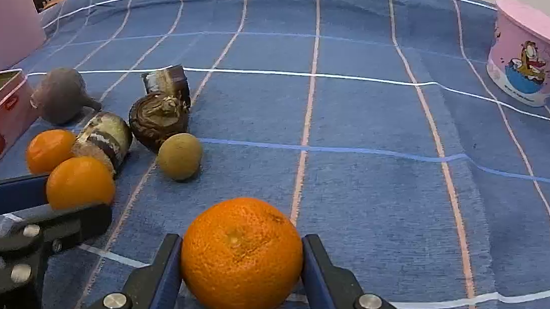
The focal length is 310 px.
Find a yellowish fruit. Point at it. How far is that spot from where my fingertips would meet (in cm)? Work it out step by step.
Where the fingertips would meet: pixel (242, 246), depth ≈ 12.9 cm
Yellowish fruit: pixel (181, 152), depth ≈ 16.6 cm
Forward = object depth - fingertip depth = 16.6 - 12.9 = 3.7 cm
Right of the fingertips ≈ -3.3 cm
Down from the fingertips ≈ -4.1 cm
Straight-line distance = sqrt(forward^2 + right^2 + down^2) = sqrt(3.7^2 + (-3.3)^2 + (-4.1)^2) = 6.4 cm
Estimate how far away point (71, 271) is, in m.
0.135
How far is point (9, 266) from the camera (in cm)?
7.5
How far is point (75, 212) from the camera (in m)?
0.127
